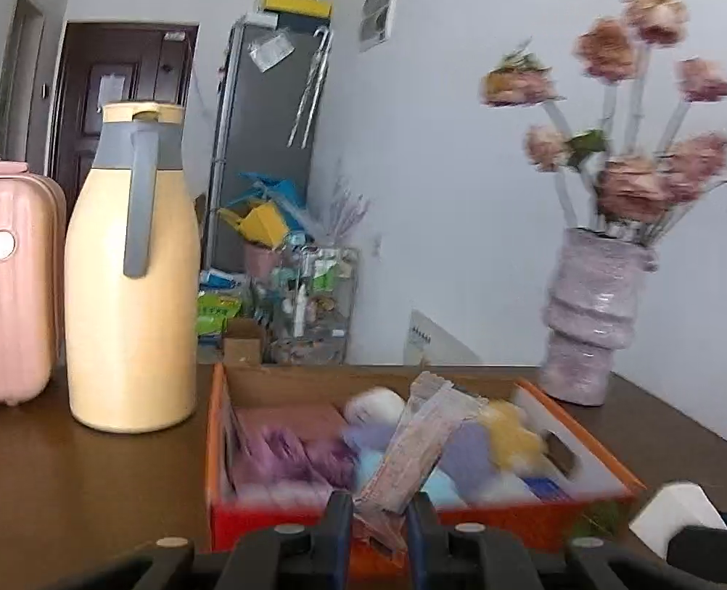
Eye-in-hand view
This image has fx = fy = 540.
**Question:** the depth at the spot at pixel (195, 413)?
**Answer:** Approximately 0.538 m.

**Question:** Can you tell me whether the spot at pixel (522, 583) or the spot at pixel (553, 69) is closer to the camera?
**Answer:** The spot at pixel (522, 583).

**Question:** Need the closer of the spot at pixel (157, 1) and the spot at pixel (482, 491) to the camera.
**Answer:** The spot at pixel (482, 491).

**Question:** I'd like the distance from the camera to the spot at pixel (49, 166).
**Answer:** Approximately 4.001 m.

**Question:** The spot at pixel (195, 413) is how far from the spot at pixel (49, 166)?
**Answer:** Approximately 4.458 m.

